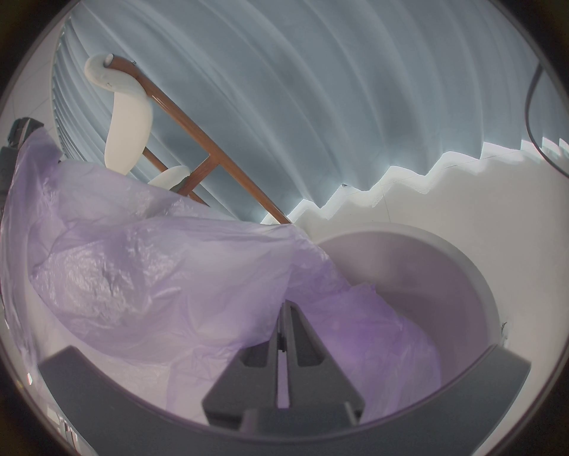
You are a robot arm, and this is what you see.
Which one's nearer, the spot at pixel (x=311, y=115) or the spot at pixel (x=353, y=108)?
the spot at pixel (x=353, y=108)

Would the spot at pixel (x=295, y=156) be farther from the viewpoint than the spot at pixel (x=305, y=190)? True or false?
false

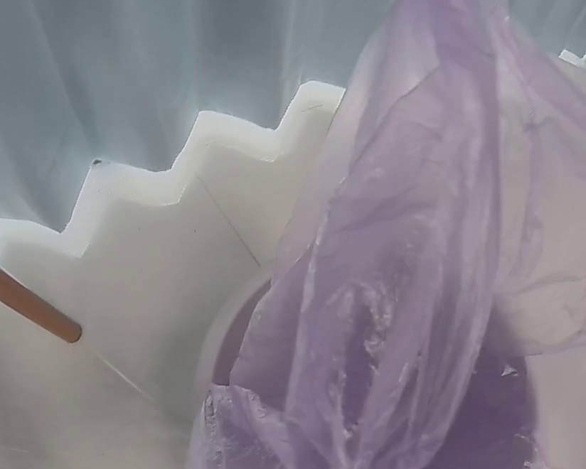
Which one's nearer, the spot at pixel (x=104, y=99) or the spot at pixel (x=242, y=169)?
the spot at pixel (x=104, y=99)

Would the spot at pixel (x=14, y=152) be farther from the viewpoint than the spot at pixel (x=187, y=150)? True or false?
false

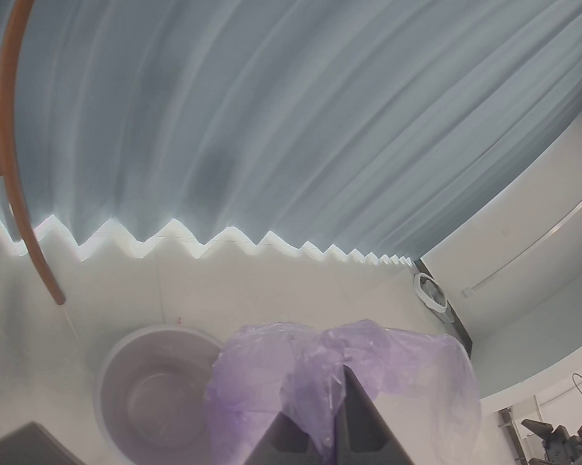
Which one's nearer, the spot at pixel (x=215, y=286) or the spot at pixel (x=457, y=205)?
the spot at pixel (x=215, y=286)

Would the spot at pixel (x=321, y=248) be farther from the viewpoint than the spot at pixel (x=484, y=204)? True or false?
false

